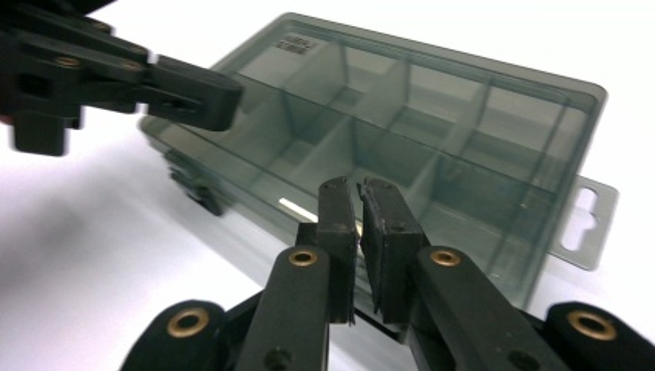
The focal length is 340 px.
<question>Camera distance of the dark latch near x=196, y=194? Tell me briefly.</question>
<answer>Somewhere near 17.5 centimeters.</answer>
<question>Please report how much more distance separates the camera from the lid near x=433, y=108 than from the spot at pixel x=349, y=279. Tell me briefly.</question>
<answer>Roughly 14.8 centimeters.</answer>
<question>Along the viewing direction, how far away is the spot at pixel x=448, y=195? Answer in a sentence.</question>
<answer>The depth is 16.9 centimeters.</answer>
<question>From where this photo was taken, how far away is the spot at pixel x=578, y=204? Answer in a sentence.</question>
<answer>It's about 13.2 centimeters away.</answer>
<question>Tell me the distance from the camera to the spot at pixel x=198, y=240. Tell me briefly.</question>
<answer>18.8 centimeters, roughly.</answer>
